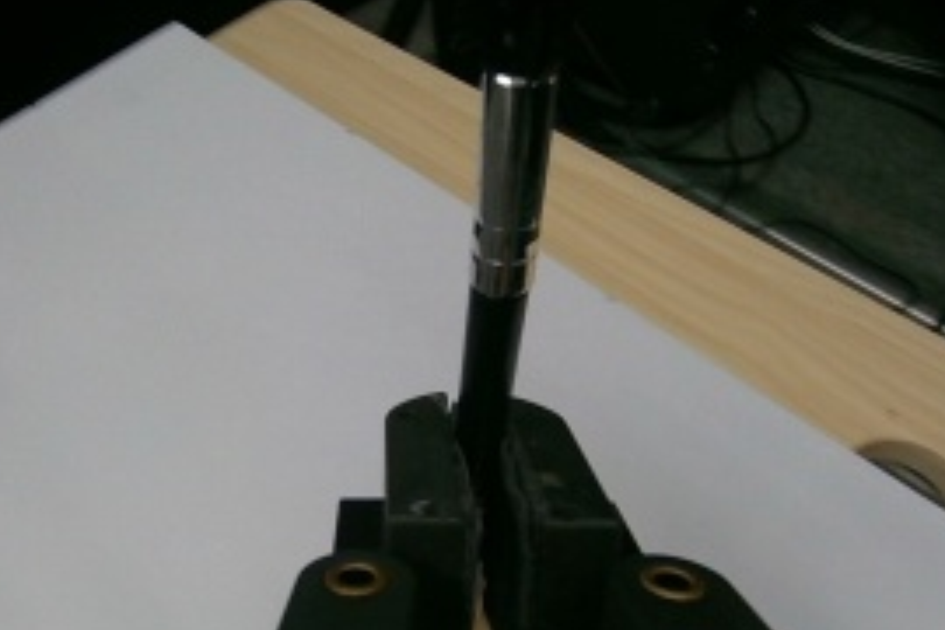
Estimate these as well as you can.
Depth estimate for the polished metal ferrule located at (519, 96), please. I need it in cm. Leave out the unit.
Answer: 6.9
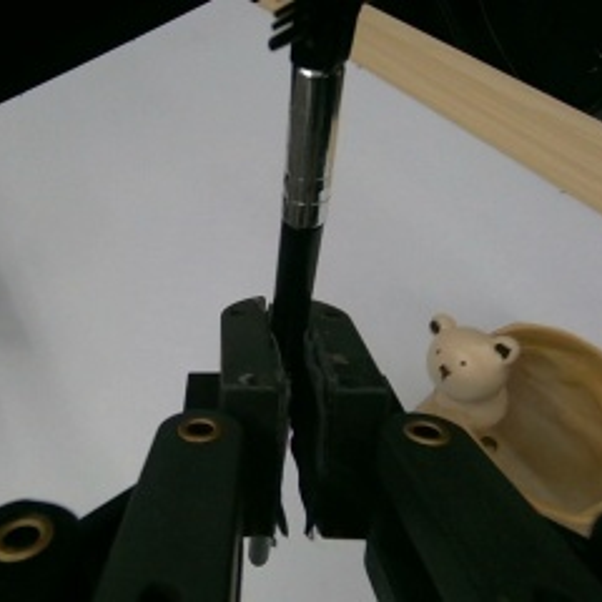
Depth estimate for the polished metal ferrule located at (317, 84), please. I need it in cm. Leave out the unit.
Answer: 6.9
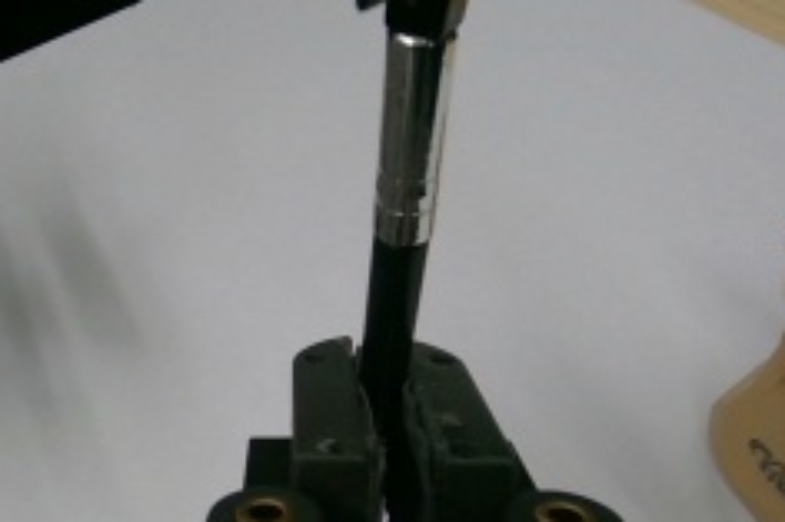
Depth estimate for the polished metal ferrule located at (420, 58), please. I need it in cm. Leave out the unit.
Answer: 6.9
